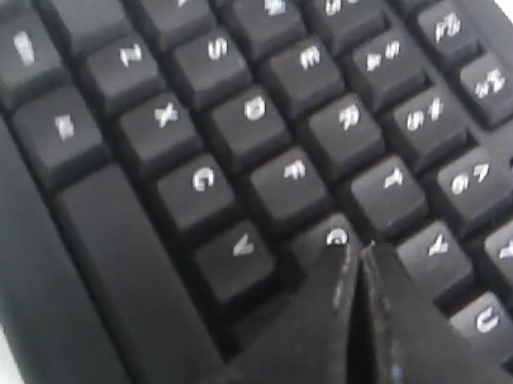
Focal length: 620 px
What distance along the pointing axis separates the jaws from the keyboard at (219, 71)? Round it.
2 inches in the pointing direction.
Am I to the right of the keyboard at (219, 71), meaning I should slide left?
Yes
